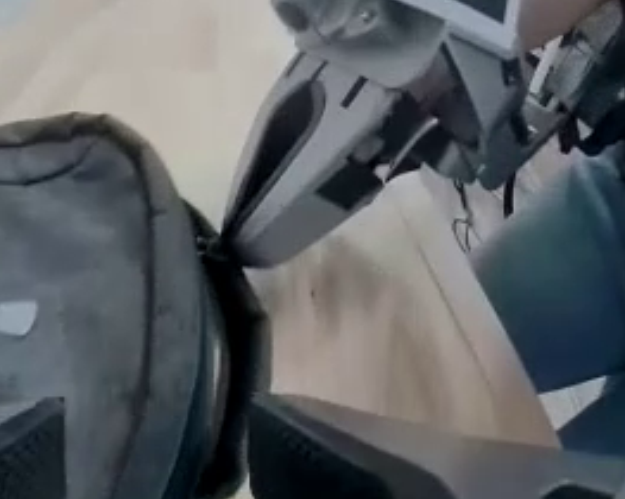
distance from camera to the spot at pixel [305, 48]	17.1 cm
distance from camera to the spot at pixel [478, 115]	12.9 cm
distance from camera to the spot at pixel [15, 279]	13.1 cm
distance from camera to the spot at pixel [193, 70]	34.8 cm
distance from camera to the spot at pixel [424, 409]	17.8 cm
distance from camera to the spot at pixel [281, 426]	9.5 cm
